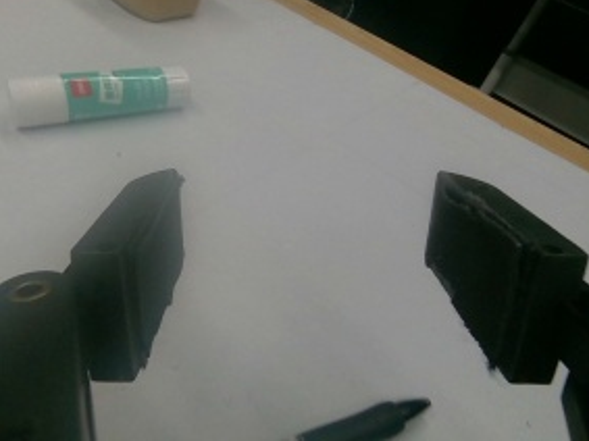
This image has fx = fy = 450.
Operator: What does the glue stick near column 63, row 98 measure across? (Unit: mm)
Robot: 24 millimetres
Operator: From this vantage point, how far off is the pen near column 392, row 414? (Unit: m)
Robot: 0.16 metres
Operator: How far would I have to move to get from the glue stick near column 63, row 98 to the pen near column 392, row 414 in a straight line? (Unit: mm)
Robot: 209 millimetres
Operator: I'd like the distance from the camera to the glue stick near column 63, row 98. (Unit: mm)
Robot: 232 millimetres
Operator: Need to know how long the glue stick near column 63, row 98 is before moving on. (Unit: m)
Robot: 0.09 metres
